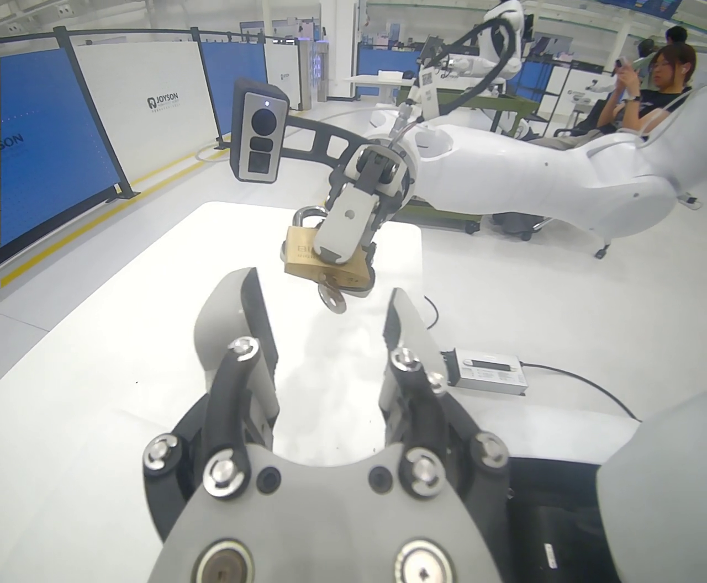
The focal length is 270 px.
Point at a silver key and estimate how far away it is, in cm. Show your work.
Position in the image: (333, 300)
Opposite edges: (321, 281), (342, 313)
Span in the image = sqrt((342 - 321)^2 + (313 - 281)^2) = 38 px
Real span ≈ 1.9 cm
Depth = focal length * real span / span in the image = 270 * 1.9 / 38 = 13.5 cm
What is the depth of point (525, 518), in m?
0.512
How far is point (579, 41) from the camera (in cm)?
323.2
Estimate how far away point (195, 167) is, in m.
2.671
